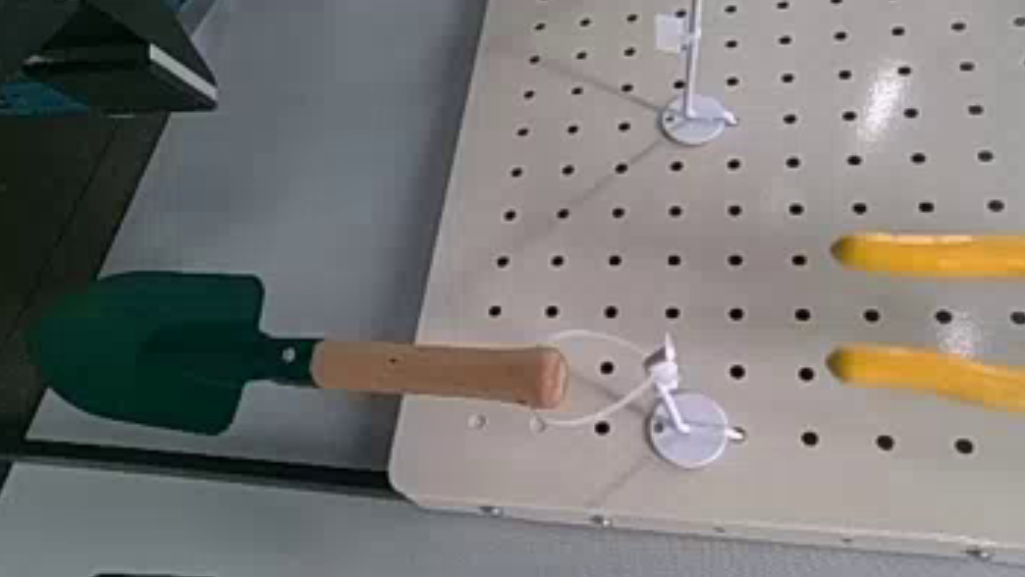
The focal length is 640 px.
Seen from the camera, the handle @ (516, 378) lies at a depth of 20.2 cm.
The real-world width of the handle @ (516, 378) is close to 1.6 cm.
